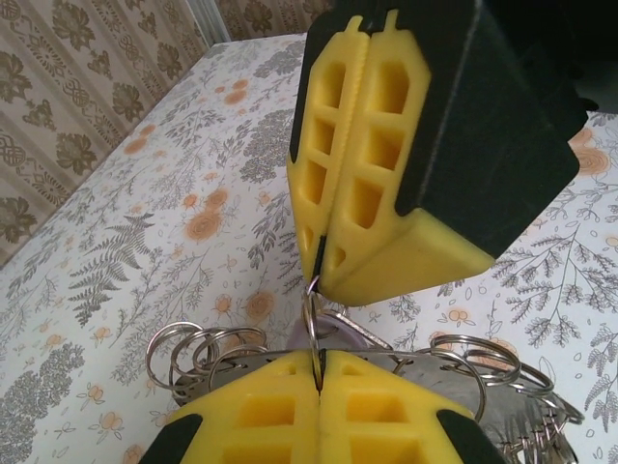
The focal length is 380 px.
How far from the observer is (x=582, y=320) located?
10.50 inches

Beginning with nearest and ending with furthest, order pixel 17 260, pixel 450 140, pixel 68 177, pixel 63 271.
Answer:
pixel 450 140 → pixel 63 271 → pixel 17 260 → pixel 68 177

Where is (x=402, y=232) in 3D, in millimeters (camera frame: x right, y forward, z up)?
(17, 72, 0)

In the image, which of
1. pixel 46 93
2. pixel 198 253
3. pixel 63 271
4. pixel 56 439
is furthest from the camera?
pixel 46 93

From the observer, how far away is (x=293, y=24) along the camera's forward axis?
2.550 feet

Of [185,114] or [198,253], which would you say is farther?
[185,114]

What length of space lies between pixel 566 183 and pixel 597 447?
22.0cm

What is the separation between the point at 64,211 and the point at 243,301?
363 mm

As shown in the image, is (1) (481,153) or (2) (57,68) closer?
(1) (481,153)

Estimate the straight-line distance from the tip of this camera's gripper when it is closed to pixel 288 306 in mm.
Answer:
249

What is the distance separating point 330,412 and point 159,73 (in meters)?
0.82

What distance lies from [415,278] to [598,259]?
285 mm

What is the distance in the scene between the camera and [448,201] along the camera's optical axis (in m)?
0.07

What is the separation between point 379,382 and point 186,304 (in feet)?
1.09

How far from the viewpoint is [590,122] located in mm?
384

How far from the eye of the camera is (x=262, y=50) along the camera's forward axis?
28.25 inches

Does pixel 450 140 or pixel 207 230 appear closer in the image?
pixel 450 140

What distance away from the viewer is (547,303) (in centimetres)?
28.1

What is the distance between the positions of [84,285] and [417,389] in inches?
18.02

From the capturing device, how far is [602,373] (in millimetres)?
243

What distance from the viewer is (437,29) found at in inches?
2.55

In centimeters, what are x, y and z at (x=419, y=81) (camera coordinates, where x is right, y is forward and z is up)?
(2.0, 6.8, 2.7)

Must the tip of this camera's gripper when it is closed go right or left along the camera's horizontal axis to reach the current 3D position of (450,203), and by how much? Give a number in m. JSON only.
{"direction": "right", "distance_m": 0.025}

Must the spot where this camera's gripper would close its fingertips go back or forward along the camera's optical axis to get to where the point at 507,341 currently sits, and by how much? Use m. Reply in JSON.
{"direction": "forward", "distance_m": 0.178}

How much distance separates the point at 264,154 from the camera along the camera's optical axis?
1.637 feet

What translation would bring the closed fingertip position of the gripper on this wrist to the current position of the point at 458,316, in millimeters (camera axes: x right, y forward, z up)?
(112, 199, -31)

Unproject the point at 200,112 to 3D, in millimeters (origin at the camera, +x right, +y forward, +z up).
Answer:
(-186, 622, 199)
